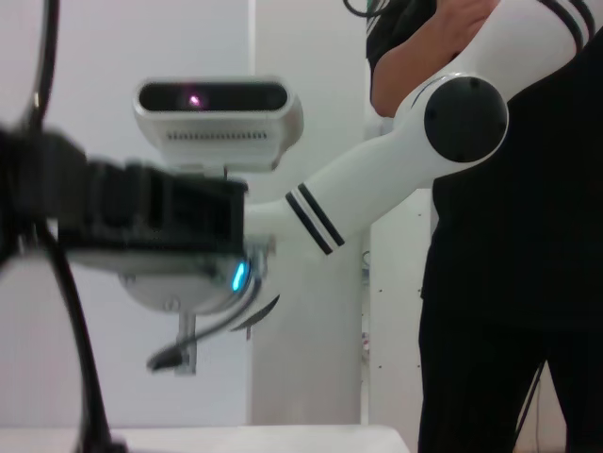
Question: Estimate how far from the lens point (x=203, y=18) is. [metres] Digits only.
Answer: 0.776

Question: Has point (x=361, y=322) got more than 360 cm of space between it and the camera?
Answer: no

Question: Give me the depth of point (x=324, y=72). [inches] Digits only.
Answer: 74.7

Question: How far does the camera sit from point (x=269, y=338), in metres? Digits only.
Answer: 1.771

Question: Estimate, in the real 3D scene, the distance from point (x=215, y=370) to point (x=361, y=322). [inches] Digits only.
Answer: 47.5

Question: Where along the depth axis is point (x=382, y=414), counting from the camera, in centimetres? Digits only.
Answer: 184.0

